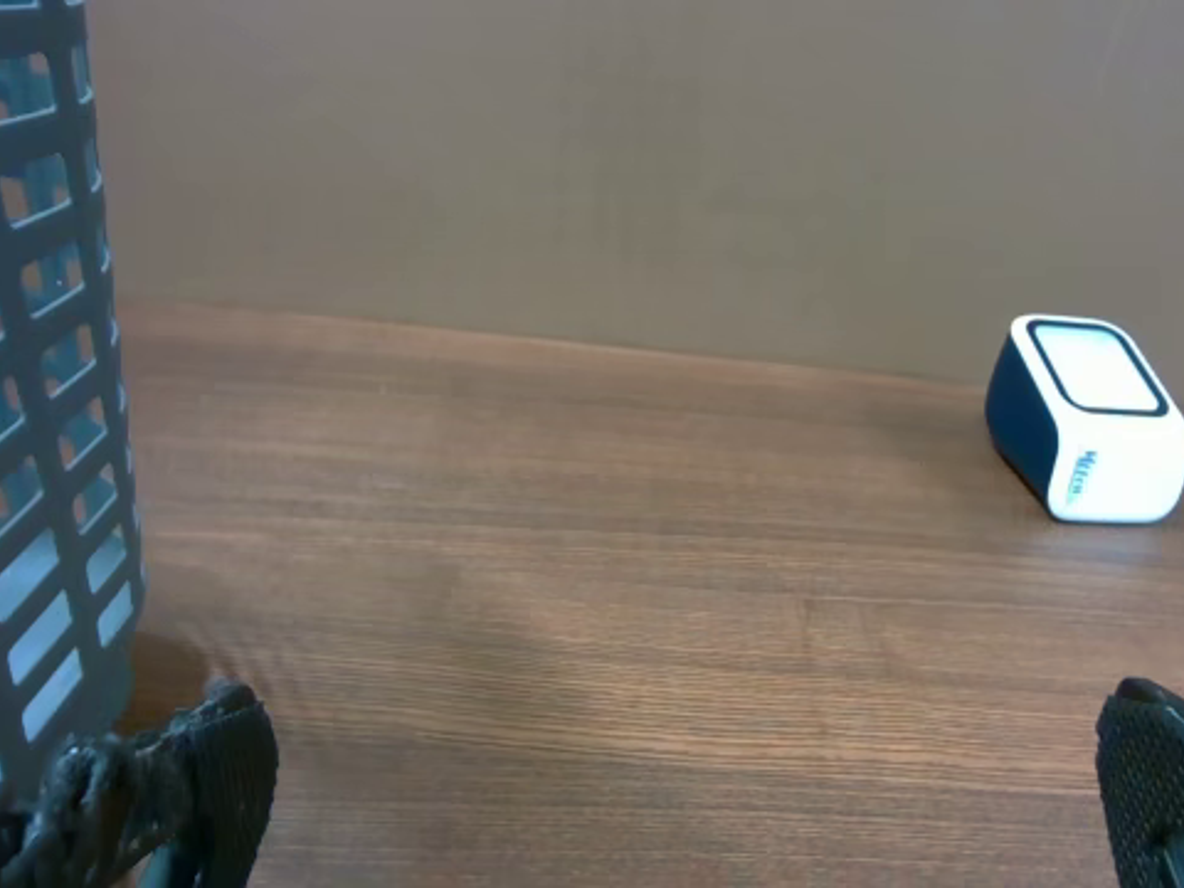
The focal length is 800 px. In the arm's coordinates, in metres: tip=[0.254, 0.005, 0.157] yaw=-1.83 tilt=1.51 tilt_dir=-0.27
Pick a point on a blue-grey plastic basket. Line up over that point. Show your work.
Blue-grey plastic basket: pixel (1, 423)
Spot straight below the gripper: below the image
Gap right in the image ≈ -0.163 m
Gap up in the image ≈ 0.103 m
Image right, in the arm's axes = (cos(yaw), sin(yaw)) = (cos(-1.83), sin(-1.83)) = (-0.256, -0.967)
Image up, in the arm's axes = (-sin(yaw), cos(yaw)) = (0.967, -0.256)
Move = gap right · image right + gap up · image up = -0.163 · (-0.256, -0.967) + 0.103 · (0.967, -0.256) = (0.141, 0.131) m
Target = tip + move = (0.254, 0.005) + (0.141, 0.131) = (0.395, 0.136) m
Distance to move = √(0.141² + 0.131²) = 0.192 m
Lined up before moving (within 0.02 m)? 0.192 ≥ 0.02, so no
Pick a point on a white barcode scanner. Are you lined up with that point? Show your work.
White barcode scanner: pixel (1091, 423)
Spot straight below the gripper: below the image
Gap right in the image ≈ 0.246 m
Gap up in the image ≈ 0.338 m
Image right, in the arm's axes = (cos(yaw), sin(yaw)) = (cos(-1.83), sin(-1.83)) = (-0.256, -0.967)
Image up, in the arm's axes = (-sin(yaw), cos(yaw)) = (0.967, -0.256)
Move = gap right · image right + gap up · image up = 0.246 · (-0.256, -0.967) + 0.338 · (0.967, -0.256) = (0.264, -0.324) m
Target = tip + move = (0.254, 0.005) + (0.264, -0.324) = (0.518, -0.319) m
Distance to move = √(0.264² + (-0.324)²) = 0.418 m
Lined up (within 0.02 m)? 0.418 ≥ 0.02, so no
